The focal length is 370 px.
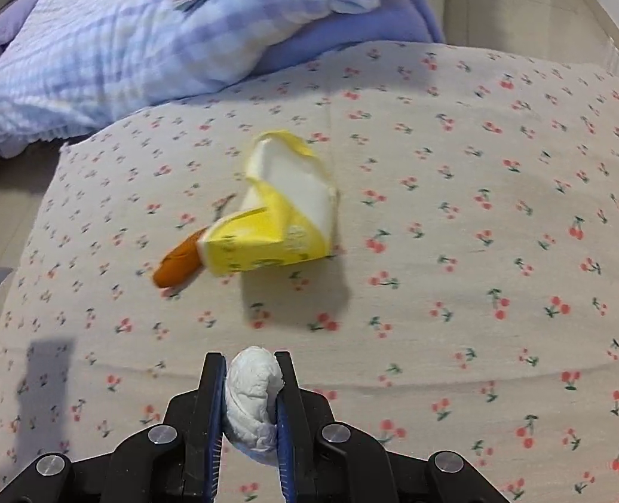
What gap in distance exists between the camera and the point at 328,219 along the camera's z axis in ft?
0.78

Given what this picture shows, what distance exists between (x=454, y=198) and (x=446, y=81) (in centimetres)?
13.2

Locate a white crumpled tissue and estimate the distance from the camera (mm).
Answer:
(254, 399), 95 mm

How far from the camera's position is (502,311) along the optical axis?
0.20 metres

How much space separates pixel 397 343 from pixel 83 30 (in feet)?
2.11

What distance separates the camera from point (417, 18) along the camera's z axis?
0.31 meters

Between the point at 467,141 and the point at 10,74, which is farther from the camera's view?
the point at 10,74

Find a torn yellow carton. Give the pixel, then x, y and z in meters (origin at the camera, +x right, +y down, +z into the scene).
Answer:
[276, 232], at (-0.016, -0.009, 0.179)

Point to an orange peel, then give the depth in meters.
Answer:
(178, 263), 0.251 meters

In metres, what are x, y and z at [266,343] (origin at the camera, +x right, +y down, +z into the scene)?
(-0.026, 0.057, 0.220)

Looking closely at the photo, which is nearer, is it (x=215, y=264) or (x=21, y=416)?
(x=215, y=264)

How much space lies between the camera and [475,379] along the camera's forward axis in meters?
0.18

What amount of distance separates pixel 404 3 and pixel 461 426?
0.36 metres

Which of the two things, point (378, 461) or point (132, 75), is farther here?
point (132, 75)

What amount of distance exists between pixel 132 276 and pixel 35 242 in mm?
199

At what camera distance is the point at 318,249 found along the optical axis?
202mm

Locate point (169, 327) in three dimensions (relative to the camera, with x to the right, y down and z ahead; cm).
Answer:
(-9.8, 5.3, 24.2)

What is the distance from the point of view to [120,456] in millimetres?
59

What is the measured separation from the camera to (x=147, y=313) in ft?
0.82

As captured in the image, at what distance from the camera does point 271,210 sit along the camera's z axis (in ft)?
0.60
